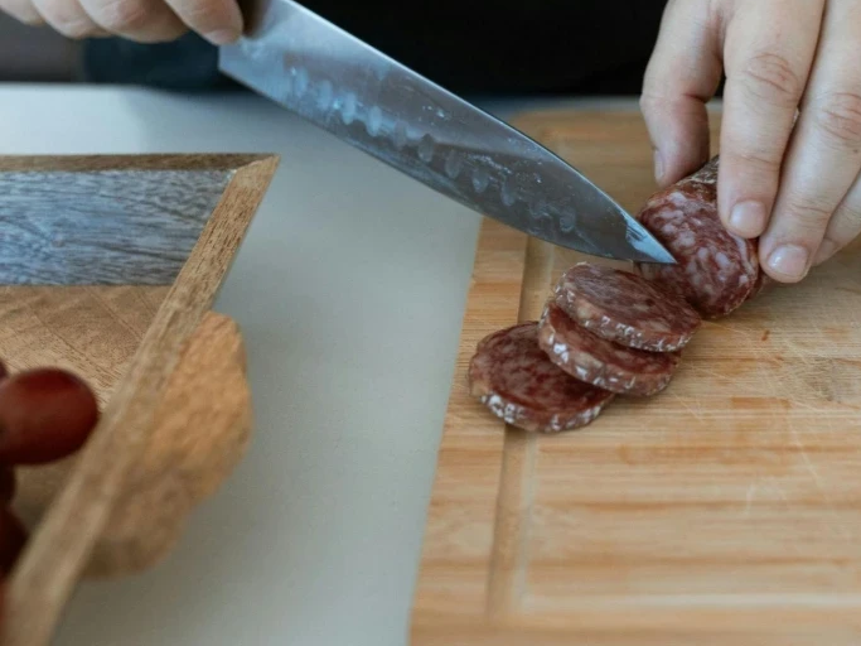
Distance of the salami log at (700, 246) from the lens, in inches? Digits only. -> 19.7
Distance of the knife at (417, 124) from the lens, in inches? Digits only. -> 20.4
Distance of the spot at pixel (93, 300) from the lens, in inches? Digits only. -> 19.8
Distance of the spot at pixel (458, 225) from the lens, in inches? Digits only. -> 23.0
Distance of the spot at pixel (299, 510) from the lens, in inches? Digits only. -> 17.2
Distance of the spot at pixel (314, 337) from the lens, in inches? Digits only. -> 20.1
